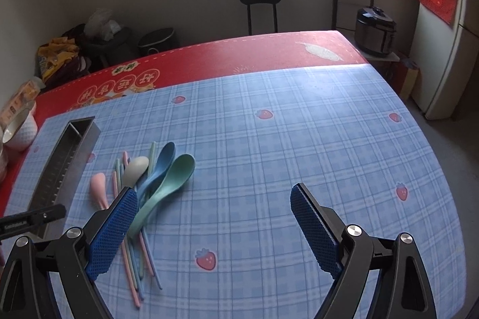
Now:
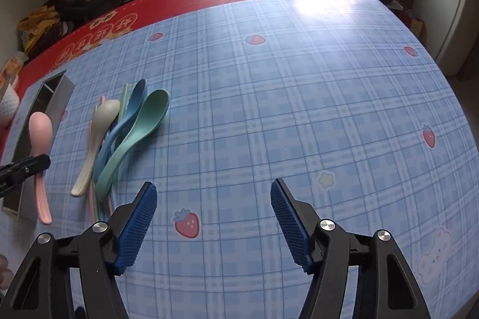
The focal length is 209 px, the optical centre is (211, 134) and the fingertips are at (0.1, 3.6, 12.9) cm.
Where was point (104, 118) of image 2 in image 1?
[135, 172]
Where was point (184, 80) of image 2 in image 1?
[205, 146]
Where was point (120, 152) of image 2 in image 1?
[152, 202]
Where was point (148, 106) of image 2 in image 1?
[176, 167]
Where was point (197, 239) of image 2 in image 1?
[214, 271]
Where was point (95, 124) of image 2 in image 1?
[125, 176]
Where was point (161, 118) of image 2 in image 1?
[187, 178]
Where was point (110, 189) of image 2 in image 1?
[142, 230]
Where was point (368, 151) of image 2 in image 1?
[346, 208]
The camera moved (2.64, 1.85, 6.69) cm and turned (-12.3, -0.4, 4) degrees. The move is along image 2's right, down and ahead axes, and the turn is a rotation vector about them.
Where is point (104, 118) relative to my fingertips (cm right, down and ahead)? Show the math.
Same point in image 1: (135, 172)
Lens distortion: too large to triangulate
Estimated depth ≈ 24.6 cm
Right of the camera ≈ -14.0 cm
Down from the camera ≈ -2.1 cm
Offset = (right, down, depth) − fingertips = (-14.0, -2.1, 24.6) − (0.1, 3.6, 12.9) = (-14.1, -5.7, 11.7) cm
Between the fingers? no
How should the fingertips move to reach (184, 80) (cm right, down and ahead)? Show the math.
Same point in image 1: (205, 146)
Lens distortion: small
With the camera's turn undone = (205, 146) rotated by (12.3, 0.4, -4) degrees = (206, 101)
Shift in x = 206 − 184 = 22 px
Pixels from centre = 206 − 211 = -5 px
Depth = (focal length × move right − pixels from centre × move ahead) / shift = (209 × 2.64 − (-5) × 6.69) / 22 = (551.76 − (-33.45)) / 22 = 585.21 / 22 = 26.6 cm
Right of the camera ≈ -3.7 cm
Down from the camera ≈ -7.2 cm
Offset = (right, down, depth) − fingertips = (-3.7, -7.2, 26.6) − (0.1, 3.6, 12.9) = (-3.8, -10.8, 13.7) cm
Between the fingers? no
